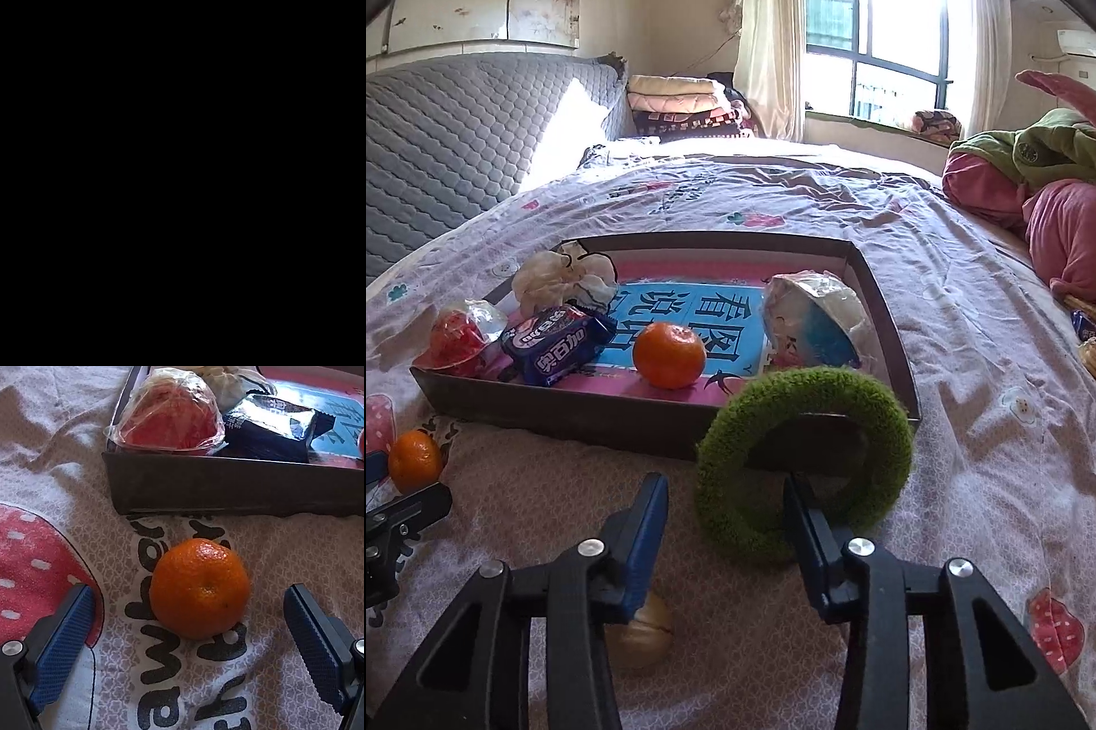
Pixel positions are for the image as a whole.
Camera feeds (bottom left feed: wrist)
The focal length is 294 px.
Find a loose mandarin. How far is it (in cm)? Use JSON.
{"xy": [199, 587], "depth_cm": 10.1}
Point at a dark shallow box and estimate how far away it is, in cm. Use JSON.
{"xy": [283, 492], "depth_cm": 14.3}
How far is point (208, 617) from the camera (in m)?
0.101
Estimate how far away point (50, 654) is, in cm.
7.0
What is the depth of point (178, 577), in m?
0.103
